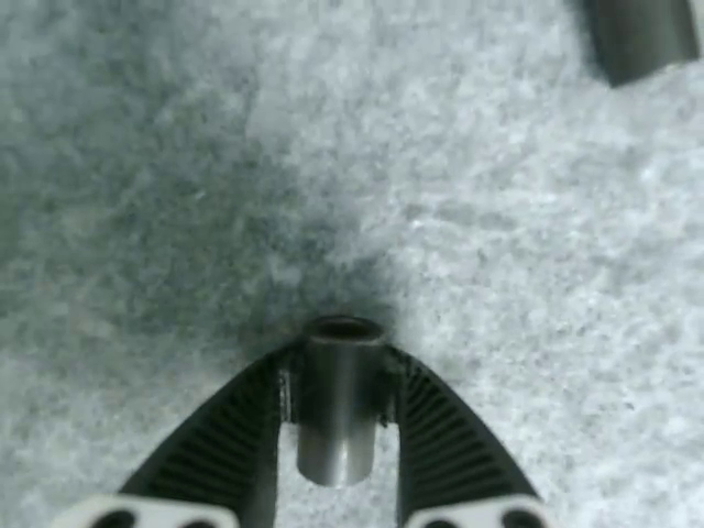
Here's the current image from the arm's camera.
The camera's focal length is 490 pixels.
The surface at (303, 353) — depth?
The surface at (303, 353) has a depth from the camera of 112 millimeters.

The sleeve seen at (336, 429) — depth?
The sleeve seen at (336, 429) has a depth from the camera of 102 millimeters.

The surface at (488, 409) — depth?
The surface at (488, 409) has a depth from the camera of 122 millimeters.

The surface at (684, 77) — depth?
The surface at (684, 77) has a depth from the camera of 117 millimeters.

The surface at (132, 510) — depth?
The surface at (132, 510) has a depth from the camera of 68 millimeters.

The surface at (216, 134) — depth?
The surface at (216, 134) has a depth from the camera of 110 millimeters.

